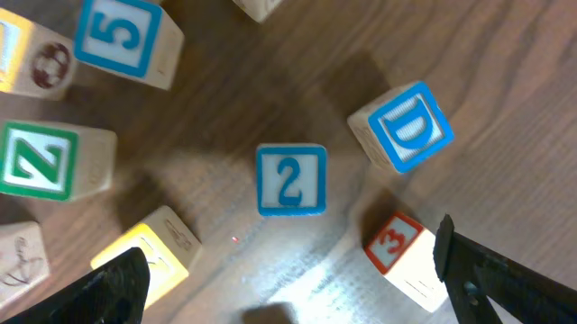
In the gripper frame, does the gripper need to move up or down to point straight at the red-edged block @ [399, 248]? down
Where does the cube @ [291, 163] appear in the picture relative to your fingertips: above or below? above
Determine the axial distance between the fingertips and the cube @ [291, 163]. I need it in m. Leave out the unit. 0.043
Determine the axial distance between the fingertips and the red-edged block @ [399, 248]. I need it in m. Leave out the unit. 0.037
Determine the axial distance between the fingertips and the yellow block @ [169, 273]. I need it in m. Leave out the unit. 0.023
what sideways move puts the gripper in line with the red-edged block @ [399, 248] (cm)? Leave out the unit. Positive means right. +5.4
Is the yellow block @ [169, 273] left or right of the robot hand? left
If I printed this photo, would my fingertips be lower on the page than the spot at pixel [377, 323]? no
